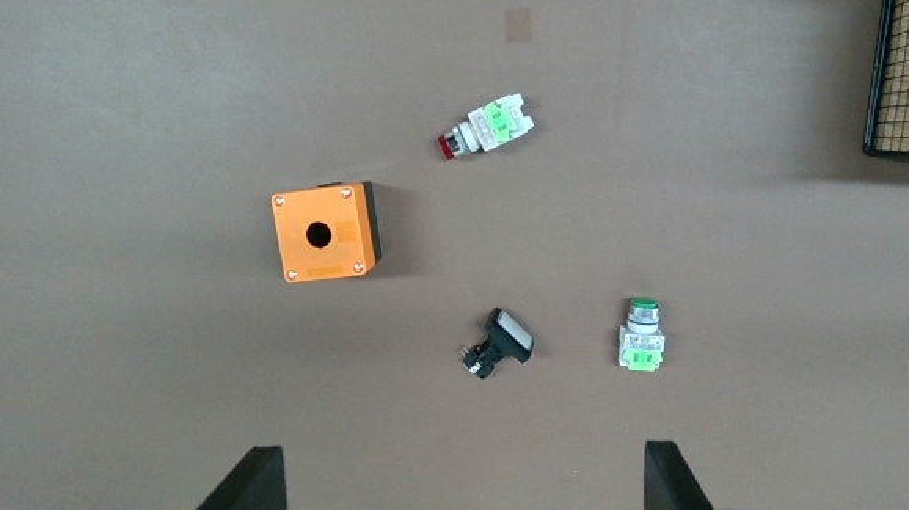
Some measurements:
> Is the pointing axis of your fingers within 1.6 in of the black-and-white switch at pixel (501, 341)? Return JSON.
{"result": false}
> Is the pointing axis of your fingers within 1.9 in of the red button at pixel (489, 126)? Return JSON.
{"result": false}
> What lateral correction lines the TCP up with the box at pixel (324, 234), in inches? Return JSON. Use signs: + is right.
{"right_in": -5.8}
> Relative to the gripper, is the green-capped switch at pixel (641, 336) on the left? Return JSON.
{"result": false}
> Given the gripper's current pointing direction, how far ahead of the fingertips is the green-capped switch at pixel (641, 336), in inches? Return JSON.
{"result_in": 15.2}
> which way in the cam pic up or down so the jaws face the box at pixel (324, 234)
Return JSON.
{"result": "up"}
